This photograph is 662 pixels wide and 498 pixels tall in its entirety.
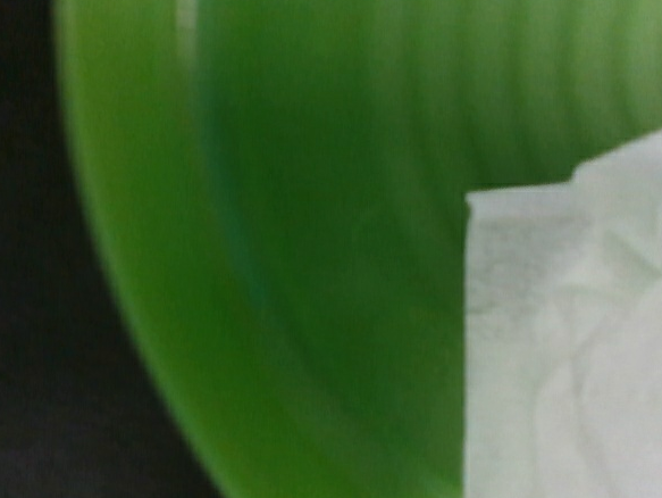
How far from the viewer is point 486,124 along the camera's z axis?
100 millimetres

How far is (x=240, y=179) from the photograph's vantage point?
3.97 inches

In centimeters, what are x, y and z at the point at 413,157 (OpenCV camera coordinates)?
(1.2, -1.3, 10.1)

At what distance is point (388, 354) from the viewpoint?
101 millimetres

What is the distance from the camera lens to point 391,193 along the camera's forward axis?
0.330ft

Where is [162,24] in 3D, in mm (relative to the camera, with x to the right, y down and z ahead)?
(-23, -31, 98)

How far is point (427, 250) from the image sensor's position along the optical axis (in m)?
0.10

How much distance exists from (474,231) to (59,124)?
0.06 m

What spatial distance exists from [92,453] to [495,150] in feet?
0.24

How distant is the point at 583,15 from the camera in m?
0.10

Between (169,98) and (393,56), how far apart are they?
3.3 centimetres

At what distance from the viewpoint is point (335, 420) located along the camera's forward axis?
10.0 cm

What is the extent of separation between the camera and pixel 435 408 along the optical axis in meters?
0.10

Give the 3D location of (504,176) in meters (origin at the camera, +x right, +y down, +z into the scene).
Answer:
(0.025, -0.010, 0.100)

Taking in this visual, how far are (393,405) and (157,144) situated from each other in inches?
1.99

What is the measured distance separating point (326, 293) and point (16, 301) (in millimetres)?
46

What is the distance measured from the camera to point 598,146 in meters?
0.10

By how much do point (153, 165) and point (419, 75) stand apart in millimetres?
40
